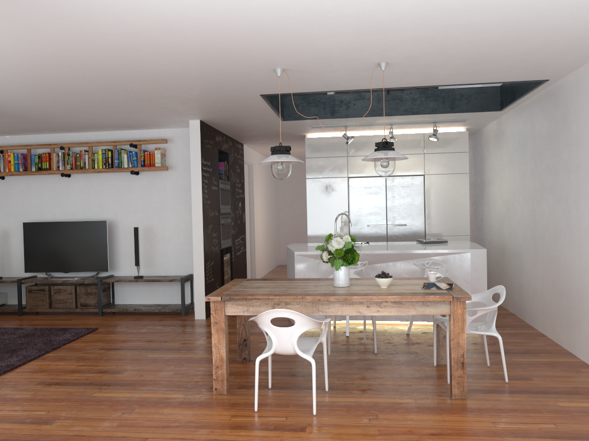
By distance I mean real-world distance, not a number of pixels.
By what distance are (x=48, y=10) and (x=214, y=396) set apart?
9.01 ft

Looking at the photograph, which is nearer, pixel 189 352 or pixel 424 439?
pixel 424 439

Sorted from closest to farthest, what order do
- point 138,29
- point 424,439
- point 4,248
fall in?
1. point 424,439
2. point 138,29
3. point 4,248

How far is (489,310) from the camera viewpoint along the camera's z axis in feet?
12.7

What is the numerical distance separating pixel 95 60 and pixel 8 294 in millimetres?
4972

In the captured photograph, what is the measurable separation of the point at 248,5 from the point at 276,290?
2074 mm

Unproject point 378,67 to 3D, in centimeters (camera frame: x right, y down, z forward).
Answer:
(69, -125, 416)

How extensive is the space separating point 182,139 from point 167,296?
218cm

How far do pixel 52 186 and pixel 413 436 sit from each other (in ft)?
20.2

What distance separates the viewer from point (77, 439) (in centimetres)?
309

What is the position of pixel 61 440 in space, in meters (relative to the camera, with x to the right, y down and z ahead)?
(-1.41, 1.33, 3.09)

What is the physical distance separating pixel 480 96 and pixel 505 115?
49cm

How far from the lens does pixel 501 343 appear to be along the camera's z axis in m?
3.87

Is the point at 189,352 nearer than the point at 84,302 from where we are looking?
Yes

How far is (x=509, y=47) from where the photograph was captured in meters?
3.71

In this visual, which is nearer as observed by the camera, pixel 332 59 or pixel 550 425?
pixel 550 425

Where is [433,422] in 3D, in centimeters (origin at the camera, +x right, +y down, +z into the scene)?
(87, 127, 320)

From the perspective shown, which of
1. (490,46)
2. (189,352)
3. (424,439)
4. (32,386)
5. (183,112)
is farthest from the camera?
(183,112)

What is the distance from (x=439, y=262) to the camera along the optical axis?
5.58m

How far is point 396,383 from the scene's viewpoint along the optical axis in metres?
3.92

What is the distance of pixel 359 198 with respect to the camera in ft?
25.2

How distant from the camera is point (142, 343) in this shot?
17.5ft

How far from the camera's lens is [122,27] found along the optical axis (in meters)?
3.13
